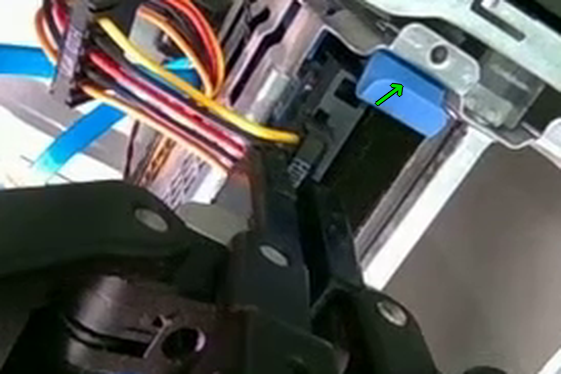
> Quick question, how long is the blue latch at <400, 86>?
1.8 centimetres
